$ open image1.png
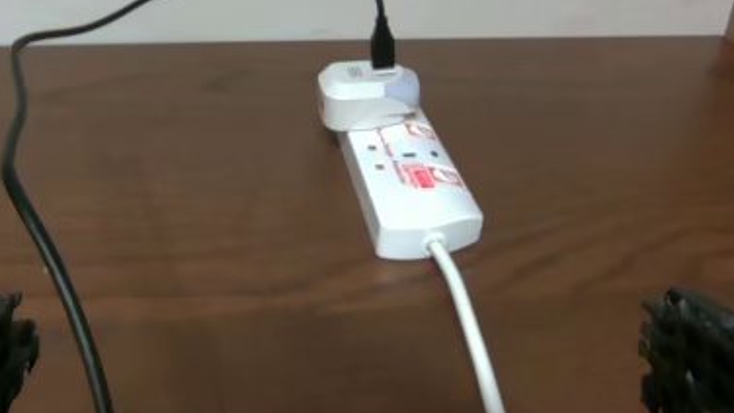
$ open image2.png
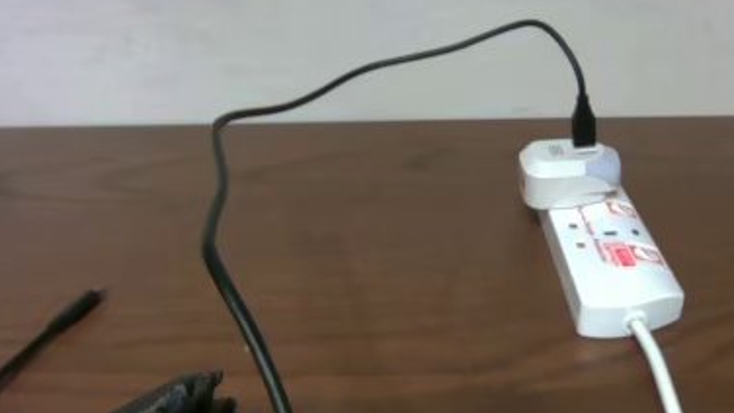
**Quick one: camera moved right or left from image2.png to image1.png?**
right

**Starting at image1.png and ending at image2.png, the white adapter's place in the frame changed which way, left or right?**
right

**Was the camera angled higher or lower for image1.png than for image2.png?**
lower

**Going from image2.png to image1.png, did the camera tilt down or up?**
down

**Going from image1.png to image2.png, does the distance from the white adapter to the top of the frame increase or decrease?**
increase

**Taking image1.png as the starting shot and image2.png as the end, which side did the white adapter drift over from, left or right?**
left

